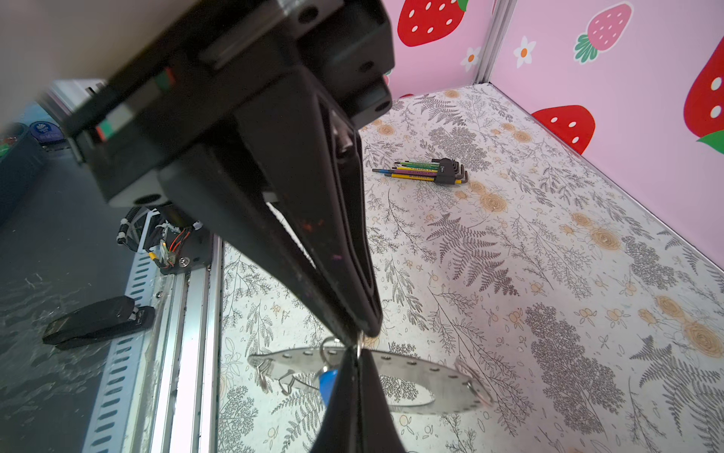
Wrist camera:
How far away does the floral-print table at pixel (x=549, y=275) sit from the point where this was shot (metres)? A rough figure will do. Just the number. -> 0.37
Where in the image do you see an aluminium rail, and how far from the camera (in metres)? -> (x=196, y=313), 0.35 m
